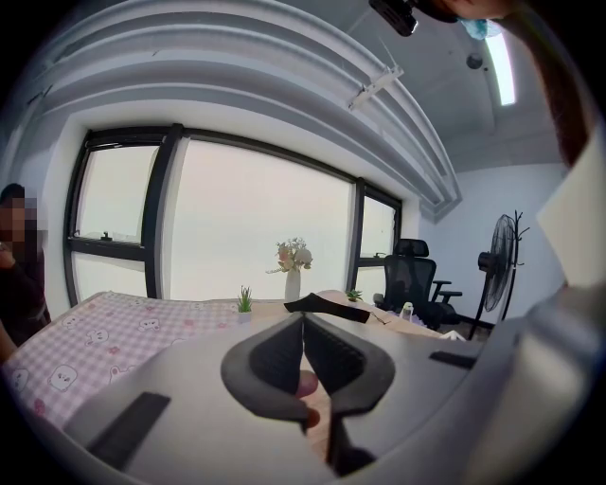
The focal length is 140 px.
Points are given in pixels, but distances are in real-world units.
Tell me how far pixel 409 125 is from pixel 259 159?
48.55 inches

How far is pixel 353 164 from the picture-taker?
45.02 inches

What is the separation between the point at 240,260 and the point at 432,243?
114.61 inches

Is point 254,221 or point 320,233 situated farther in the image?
point 320,233

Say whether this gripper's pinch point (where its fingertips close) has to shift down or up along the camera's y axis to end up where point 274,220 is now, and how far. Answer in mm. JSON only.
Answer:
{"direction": "up", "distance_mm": 226}

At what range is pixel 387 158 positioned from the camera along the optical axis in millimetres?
1223

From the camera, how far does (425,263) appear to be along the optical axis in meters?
1.135

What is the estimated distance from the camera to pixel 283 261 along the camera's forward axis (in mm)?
587

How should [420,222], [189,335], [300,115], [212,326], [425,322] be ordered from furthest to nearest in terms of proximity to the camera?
[420,222] → [425,322] → [300,115] → [212,326] → [189,335]

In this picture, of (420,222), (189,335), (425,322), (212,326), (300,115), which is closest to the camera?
(189,335)

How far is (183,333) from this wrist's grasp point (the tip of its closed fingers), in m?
0.506

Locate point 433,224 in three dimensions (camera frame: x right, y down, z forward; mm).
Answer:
(2306, -302, 2010)

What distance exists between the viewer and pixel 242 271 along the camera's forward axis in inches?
40.20

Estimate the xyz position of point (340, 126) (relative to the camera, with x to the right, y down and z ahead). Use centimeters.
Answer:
(29.5, -91.4, 92.9)

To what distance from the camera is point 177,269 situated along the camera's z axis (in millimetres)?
812

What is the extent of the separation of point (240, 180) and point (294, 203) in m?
0.466

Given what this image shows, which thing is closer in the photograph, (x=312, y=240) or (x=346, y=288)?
(x=312, y=240)

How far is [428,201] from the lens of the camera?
1.872 metres

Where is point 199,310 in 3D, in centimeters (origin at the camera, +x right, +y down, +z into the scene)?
(-43.3, 28.6, 48.8)

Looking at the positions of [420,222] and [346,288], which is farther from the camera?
[420,222]

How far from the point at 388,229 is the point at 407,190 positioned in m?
0.563

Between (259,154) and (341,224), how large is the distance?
98.8 cm

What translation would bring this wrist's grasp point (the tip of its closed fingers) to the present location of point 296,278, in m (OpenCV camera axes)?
(-0.037, 0.117, 0.552)

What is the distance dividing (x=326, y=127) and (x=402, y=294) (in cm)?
158.9

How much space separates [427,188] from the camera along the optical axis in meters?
1.664

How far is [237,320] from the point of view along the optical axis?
18.98 inches

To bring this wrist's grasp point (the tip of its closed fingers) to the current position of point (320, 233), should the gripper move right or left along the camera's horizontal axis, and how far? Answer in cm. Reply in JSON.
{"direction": "right", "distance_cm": 15.4}
